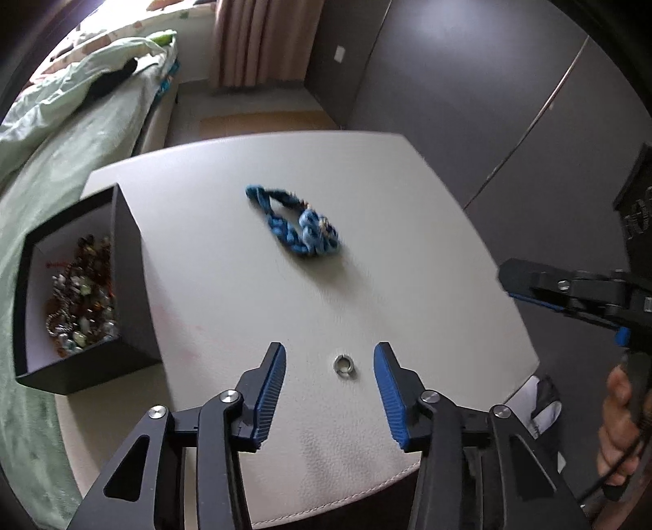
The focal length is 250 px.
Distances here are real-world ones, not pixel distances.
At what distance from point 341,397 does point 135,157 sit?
1.054 ft

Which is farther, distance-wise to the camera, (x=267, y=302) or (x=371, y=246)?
(x=371, y=246)

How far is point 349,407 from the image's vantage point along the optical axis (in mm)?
146

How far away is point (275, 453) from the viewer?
0.12m

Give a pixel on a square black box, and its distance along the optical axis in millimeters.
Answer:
(130,261), 123 millimeters

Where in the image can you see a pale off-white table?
[253,285]

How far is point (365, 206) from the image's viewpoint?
22.9 centimetres

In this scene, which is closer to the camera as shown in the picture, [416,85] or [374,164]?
[374,164]

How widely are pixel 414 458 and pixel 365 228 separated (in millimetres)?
189

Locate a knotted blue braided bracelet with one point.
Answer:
[297, 222]

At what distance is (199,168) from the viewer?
0.21 meters

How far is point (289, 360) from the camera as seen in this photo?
0.15m

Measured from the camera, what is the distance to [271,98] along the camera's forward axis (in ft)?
3.69

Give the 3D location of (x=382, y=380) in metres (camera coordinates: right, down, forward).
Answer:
(0.022, 0.039, 0.095)

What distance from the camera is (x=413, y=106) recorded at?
2.077 ft

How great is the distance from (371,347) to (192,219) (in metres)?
0.17

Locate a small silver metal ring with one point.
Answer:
(344, 363)

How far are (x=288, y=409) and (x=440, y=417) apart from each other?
0.334ft

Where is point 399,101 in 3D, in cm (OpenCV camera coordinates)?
(24.8, -62.8, 67.3)

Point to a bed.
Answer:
(73, 135)

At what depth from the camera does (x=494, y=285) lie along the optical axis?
0.22 meters

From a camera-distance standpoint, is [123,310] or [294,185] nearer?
[123,310]
